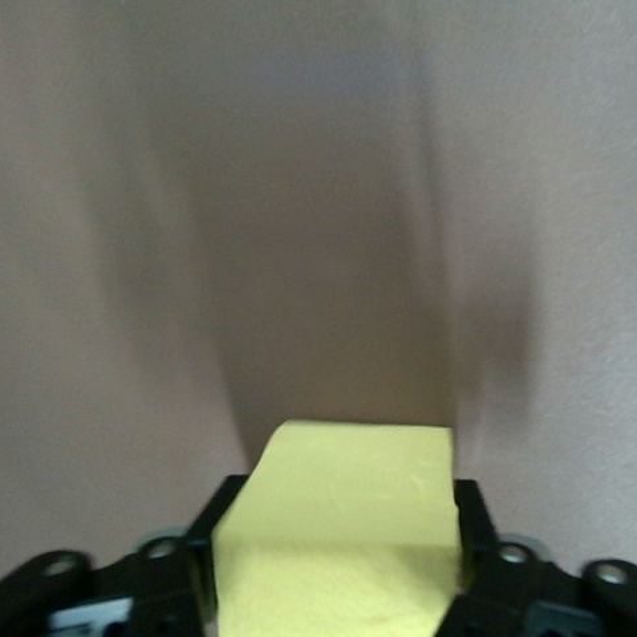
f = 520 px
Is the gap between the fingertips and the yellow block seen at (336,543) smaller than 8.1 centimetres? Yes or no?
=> Yes
